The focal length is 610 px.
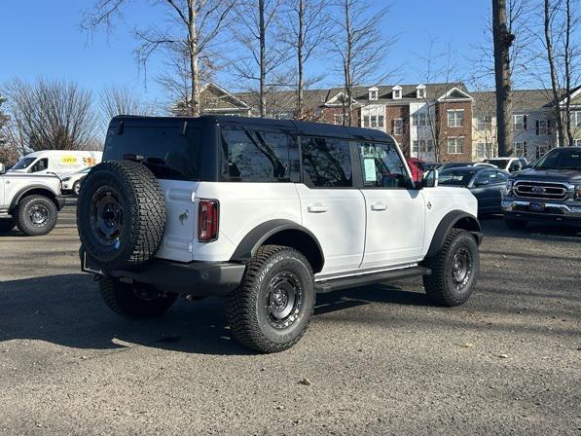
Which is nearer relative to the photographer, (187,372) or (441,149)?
(187,372)

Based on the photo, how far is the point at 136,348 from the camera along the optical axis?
5.28 metres

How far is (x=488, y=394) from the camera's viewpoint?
165 inches

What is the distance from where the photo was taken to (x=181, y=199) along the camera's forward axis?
480 centimetres

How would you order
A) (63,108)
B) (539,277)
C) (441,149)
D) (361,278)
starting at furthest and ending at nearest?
(441,149)
(63,108)
(539,277)
(361,278)

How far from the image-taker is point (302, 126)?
18.6 feet

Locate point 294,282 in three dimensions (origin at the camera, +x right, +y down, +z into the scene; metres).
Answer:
(0.03, 0.56, 5.23)

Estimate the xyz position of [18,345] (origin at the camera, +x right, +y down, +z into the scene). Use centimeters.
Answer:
(-240, 113, 538)

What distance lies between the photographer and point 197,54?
2209cm

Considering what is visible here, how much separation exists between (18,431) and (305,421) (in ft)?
5.65

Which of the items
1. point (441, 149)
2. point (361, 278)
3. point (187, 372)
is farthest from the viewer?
point (441, 149)

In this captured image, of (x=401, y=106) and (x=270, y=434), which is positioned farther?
(x=401, y=106)

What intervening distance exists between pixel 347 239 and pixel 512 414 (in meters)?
2.30

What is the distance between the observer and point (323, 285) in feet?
18.0

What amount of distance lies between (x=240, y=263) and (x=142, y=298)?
1714 millimetres

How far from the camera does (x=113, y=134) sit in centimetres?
561

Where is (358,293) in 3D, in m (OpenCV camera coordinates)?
(0.85, 0.94, 7.52)

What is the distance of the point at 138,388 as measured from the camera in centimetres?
433

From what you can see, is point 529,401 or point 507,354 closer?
point 529,401

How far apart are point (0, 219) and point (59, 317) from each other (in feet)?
28.1

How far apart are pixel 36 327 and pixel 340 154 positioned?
135 inches

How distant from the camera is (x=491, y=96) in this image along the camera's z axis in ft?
179

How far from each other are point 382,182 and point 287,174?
4.40 feet
